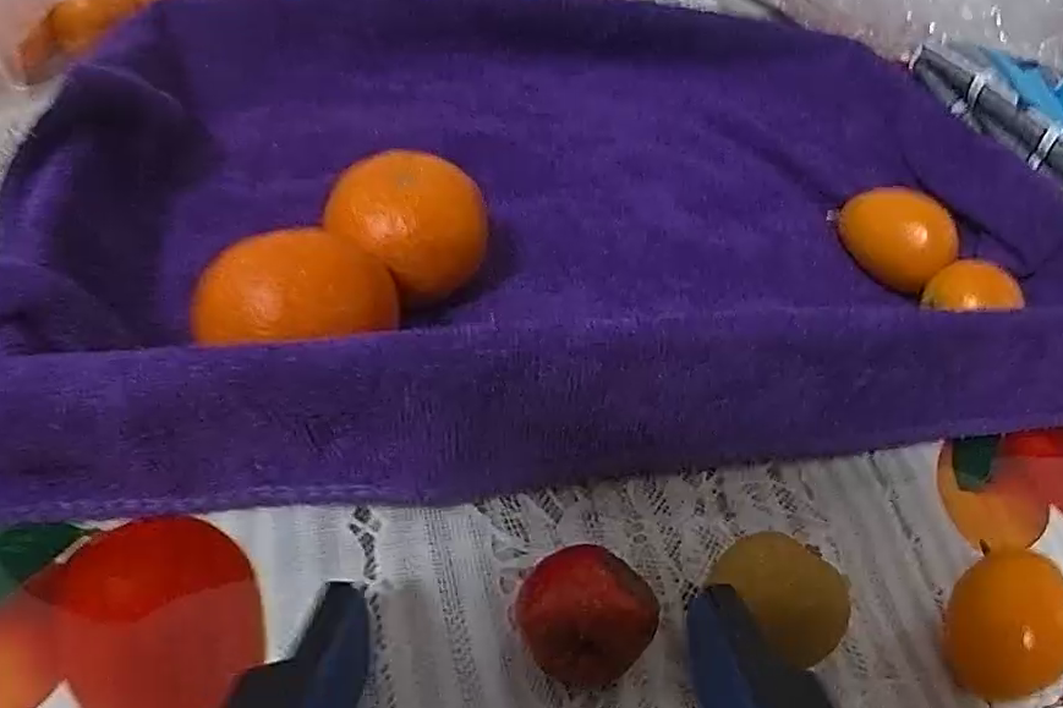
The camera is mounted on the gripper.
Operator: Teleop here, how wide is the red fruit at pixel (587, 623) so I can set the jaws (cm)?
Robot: In reality, the red fruit at pixel (587, 623) is 2.4 cm wide.
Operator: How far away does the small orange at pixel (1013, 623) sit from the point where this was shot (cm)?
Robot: In this image, the depth of the small orange at pixel (1013, 623) is roughly 12.4 cm.
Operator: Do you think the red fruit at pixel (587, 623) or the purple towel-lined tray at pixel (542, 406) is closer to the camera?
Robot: Out of the red fruit at pixel (587, 623) and the purple towel-lined tray at pixel (542, 406), closest to the camera is the red fruit.
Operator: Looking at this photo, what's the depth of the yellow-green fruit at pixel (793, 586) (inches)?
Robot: In this image, the depth of the yellow-green fruit at pixel (793, 586) is roughly 5.0 in.
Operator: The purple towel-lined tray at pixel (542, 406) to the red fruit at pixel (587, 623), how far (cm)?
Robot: Straight-line distance, the purple towel-lined tray at pixel (542, 406) to the red fruit at pixel (587, 623): 4.2 cm.
